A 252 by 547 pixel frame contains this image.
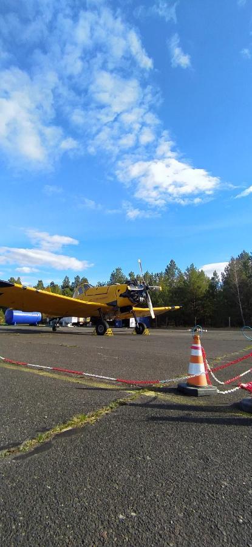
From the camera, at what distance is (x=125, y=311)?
67.2 feet

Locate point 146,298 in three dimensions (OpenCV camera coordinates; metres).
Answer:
(1.35, 1.66, 19.86)

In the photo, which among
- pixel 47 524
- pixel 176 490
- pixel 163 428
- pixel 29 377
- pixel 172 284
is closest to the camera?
pixel 47 524

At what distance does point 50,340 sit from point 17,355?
5826mm

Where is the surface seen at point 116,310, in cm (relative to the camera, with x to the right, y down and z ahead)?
(-63, 255, 2048)

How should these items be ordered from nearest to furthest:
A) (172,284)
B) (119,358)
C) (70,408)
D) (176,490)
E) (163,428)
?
(176,490) < (163,428) < (70,408) < (119,358) < (172,284)

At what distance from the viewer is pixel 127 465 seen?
92.7 inches

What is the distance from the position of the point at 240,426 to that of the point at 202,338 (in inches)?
556

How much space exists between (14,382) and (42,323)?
210ft

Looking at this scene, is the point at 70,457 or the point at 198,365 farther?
the point at 198,365

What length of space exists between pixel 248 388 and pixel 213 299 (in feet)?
174

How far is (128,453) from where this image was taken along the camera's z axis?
257cm

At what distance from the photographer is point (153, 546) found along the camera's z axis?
5.14 feet

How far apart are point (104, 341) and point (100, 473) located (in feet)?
38.8

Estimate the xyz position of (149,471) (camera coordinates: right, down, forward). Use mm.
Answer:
(184, 1534, 2289)

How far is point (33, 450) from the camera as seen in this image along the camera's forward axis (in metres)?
2.63

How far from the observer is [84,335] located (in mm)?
18141

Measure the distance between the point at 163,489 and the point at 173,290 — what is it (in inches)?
2322

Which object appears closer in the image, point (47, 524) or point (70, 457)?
point (47, 524)

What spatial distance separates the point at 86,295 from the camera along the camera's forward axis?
2170 cm

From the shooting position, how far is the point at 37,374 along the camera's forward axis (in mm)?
5859

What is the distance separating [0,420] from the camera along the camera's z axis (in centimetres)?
330
